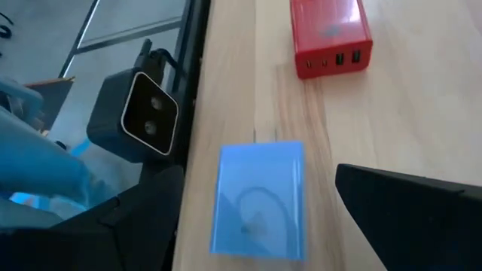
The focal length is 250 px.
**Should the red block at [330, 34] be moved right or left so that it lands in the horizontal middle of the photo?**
left

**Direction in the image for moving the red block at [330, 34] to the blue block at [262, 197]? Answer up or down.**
down

